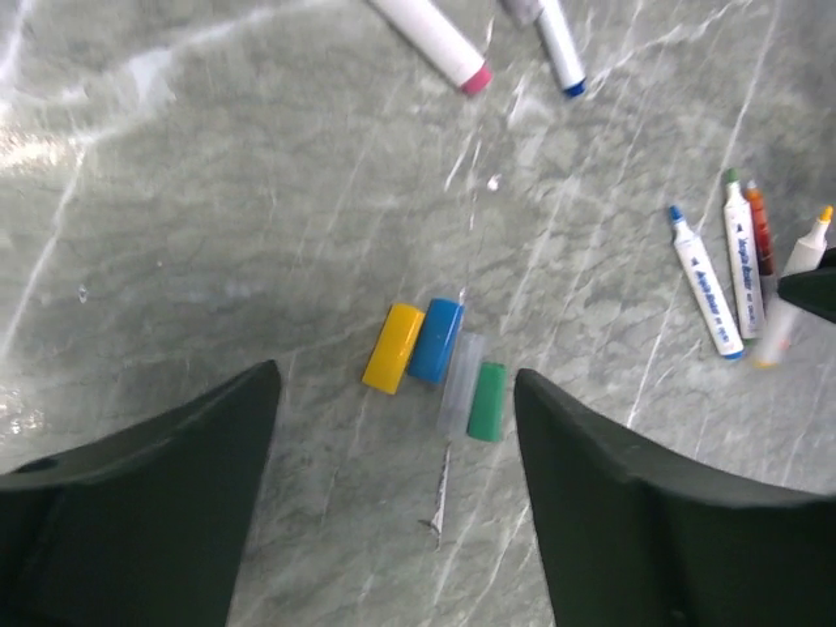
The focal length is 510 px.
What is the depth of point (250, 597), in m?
0.167
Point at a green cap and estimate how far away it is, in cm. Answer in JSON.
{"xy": [489, 399], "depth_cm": 20.2}
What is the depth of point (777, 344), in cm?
31.3
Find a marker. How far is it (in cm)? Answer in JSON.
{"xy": [689, 247], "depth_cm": 26.4}
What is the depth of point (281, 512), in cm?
16.9
